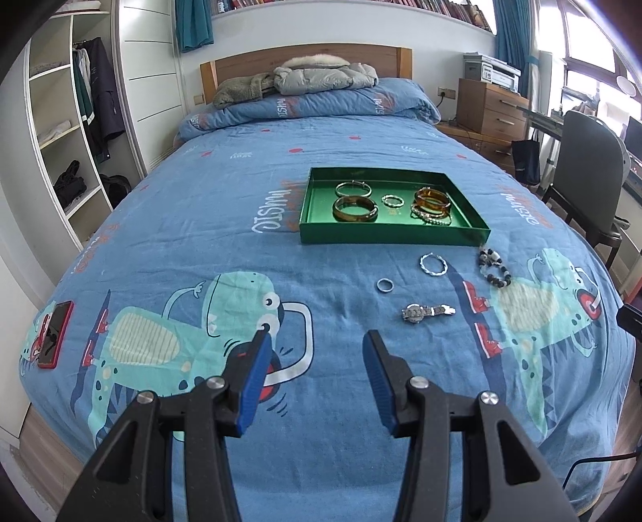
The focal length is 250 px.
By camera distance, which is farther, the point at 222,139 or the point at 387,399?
the point at 222,139

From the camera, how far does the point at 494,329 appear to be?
0.788ft

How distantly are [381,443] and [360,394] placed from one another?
0.054 m

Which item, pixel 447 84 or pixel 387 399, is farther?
pixel 447 84

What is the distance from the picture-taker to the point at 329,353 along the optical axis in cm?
24.7

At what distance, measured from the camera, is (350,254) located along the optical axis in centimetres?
34.0

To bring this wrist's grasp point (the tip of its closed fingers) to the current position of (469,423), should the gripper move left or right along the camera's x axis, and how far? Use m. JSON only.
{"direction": "right", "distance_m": 0.050}

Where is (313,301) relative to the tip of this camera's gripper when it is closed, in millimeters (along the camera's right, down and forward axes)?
(-4, 2, 163)

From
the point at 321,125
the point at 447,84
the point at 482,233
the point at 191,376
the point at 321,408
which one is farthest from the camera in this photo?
the point at 447,84

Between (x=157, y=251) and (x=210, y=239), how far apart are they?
0.115 m

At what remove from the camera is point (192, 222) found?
0.439 meters

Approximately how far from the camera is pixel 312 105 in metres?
1.139

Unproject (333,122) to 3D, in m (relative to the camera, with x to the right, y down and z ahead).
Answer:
(0.077, -0.711, 1.034)

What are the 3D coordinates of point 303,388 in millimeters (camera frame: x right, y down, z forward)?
(-14, 116, 223)

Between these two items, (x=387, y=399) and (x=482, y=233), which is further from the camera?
(x=482, y=233)

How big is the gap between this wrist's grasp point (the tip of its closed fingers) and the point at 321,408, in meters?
0.123

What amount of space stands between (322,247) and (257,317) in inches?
5.40

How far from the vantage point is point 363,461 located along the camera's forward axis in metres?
0.170

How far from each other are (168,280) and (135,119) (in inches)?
55.15

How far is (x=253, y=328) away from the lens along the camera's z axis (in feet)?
0.893

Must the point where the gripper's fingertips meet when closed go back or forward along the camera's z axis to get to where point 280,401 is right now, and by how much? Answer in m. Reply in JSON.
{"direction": "forward", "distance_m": 0.084}

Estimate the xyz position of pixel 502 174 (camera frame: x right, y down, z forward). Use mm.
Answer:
(611, -316, 601)

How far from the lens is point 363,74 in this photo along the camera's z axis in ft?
3.593

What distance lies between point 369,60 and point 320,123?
908 millimetres

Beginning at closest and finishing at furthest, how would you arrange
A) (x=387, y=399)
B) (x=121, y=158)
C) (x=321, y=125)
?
(x=387, y=399), (x=321, y=125), (x=121, y=158)

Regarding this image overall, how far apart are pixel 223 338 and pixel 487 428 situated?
0.271m

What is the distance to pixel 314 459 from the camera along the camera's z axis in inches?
6.89
